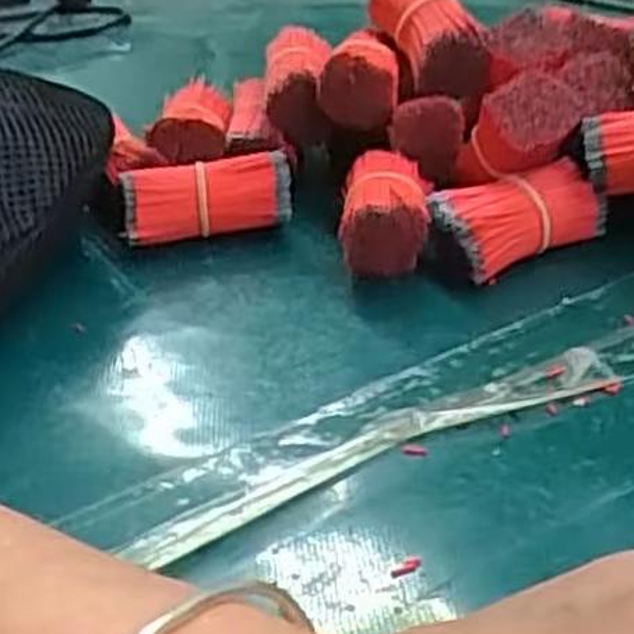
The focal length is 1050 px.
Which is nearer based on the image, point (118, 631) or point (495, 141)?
point (118, 631)

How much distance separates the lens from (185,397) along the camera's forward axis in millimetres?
382

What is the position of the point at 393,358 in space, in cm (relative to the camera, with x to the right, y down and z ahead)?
(2.8, 1.5, 38.4)

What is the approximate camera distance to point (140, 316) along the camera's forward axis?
42.9cm

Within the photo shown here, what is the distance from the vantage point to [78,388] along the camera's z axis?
39.1 cm

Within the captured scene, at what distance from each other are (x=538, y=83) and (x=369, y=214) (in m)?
0.090

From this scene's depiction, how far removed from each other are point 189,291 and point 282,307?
4.3 centimetres

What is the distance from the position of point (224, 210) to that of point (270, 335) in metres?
0.089

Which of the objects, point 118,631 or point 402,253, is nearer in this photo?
point 118,631

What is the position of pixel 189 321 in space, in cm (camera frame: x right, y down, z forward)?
(-5.1, 0.2, 42.4)

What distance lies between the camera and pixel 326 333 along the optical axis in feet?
1.324

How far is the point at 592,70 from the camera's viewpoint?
437 millimetres

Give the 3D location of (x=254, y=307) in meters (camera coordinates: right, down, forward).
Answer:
(-0.025, -0.004, 0.425)

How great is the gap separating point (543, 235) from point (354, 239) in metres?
0.078

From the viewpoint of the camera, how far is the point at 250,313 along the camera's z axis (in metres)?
0.422

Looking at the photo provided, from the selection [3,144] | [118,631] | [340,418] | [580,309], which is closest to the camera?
[118,631]

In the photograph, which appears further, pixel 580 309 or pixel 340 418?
pixel 580 309

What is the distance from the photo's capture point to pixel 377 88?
0.488 metres

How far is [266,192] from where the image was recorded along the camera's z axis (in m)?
0.471

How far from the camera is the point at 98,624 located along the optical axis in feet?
0.603

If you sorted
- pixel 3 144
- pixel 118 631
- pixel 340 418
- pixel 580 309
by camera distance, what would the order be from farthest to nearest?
pixel 3 144 → pixel 580 309 → pixel 340 418 → pixel 118 631

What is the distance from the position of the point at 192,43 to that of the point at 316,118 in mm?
336

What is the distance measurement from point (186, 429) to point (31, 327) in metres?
0.090
